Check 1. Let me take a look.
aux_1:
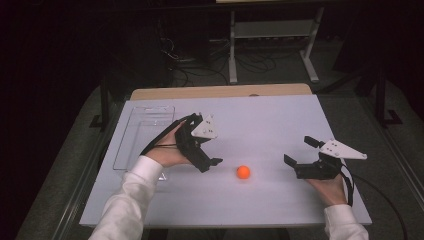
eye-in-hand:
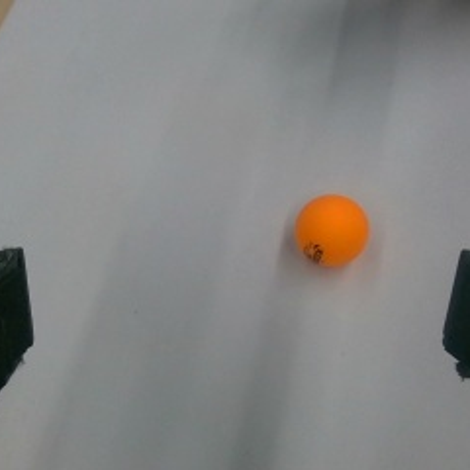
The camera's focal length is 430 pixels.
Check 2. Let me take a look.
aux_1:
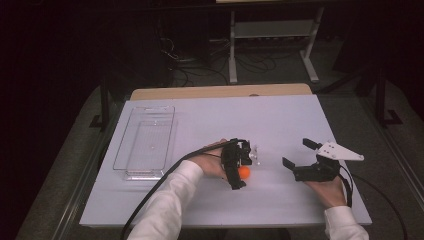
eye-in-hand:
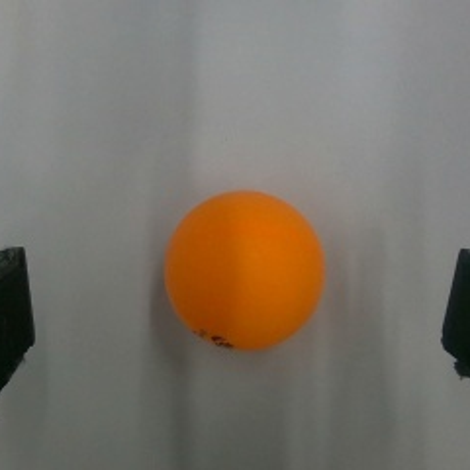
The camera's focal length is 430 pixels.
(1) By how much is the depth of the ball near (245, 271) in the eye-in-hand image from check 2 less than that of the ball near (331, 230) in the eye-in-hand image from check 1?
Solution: 5.1 inches
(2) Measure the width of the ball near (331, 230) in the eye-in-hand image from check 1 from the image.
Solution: ~1.5 inches
